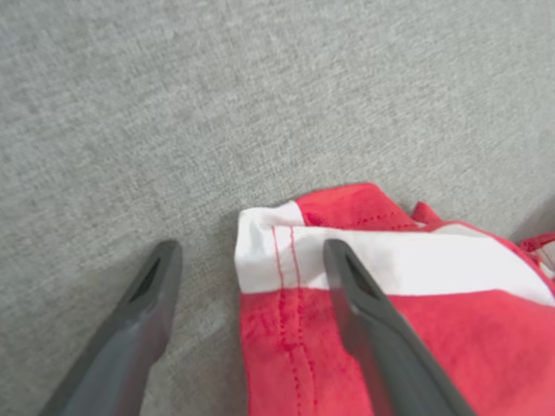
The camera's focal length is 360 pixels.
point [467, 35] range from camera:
147 millimetres.
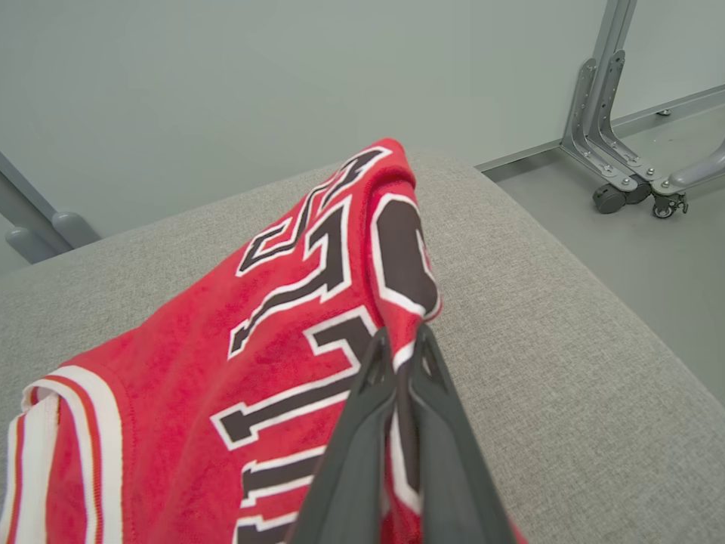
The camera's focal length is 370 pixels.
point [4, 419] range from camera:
198 millimetres.
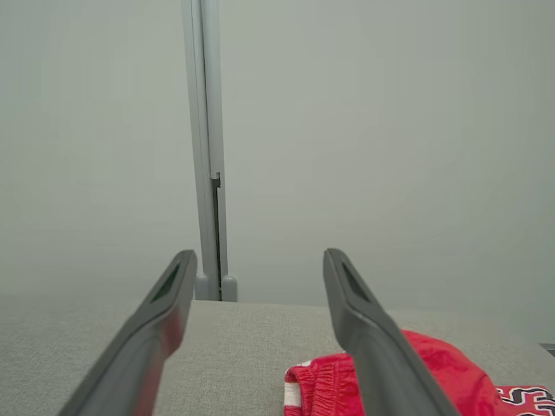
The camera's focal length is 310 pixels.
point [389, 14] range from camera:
599 millimetres.
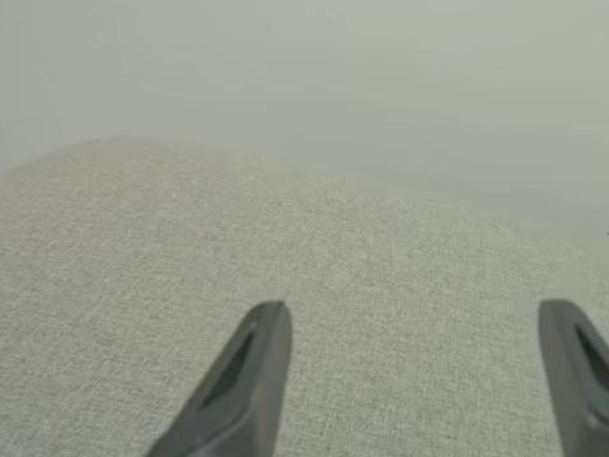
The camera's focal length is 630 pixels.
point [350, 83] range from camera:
771 millimetres.
